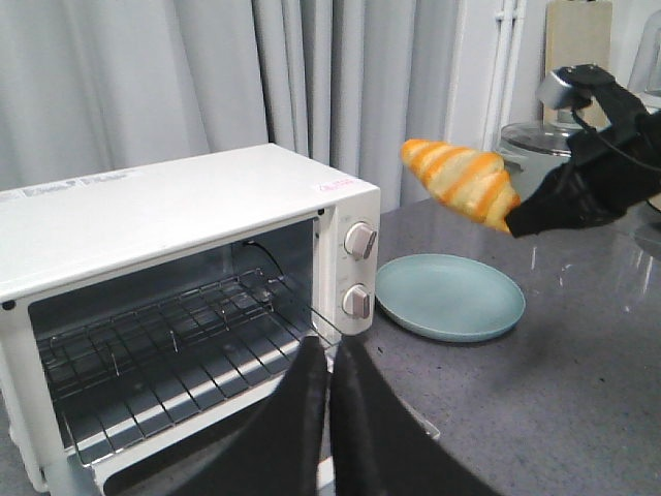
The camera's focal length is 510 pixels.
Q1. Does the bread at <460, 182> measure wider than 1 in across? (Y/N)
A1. Y

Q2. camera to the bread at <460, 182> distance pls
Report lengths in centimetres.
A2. 46.5

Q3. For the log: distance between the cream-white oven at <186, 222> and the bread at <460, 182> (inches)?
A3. 9.6

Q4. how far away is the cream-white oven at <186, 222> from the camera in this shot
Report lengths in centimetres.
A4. 42.9

